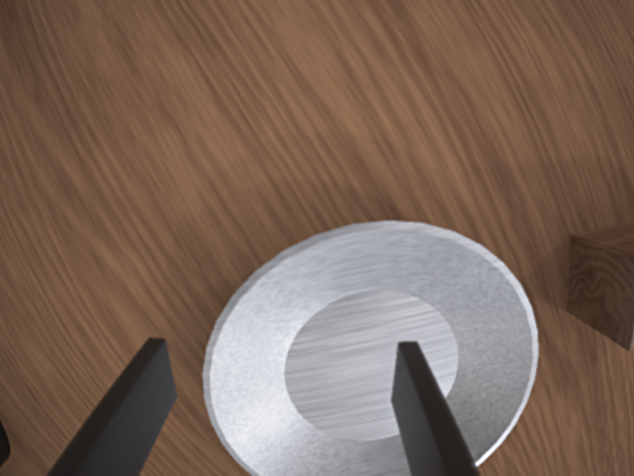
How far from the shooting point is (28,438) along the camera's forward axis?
0.180m

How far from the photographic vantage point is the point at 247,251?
0.157 metres

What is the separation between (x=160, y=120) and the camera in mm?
146

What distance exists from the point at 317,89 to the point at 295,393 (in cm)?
13.5

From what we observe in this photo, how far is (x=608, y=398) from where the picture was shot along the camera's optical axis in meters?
0.178

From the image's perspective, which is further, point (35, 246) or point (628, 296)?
point (35, 246)

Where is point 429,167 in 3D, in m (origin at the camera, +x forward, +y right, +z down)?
(0.151, 0.048, -0.030)

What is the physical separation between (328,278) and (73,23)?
0.568 feet

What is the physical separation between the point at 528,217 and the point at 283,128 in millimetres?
118

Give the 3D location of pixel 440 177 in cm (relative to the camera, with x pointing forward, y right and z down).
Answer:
(15.2, 5.2, -2.5)

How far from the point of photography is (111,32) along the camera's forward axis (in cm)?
13.8

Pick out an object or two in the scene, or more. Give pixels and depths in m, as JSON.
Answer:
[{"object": "plate", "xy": [341, 337], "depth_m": 0.160}]

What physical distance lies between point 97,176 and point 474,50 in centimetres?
17.9

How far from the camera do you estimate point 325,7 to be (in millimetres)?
138

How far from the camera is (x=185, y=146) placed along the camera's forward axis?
14.9cm

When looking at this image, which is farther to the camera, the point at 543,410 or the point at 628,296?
the point at 543,410

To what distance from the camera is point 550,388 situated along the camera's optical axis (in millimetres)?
174
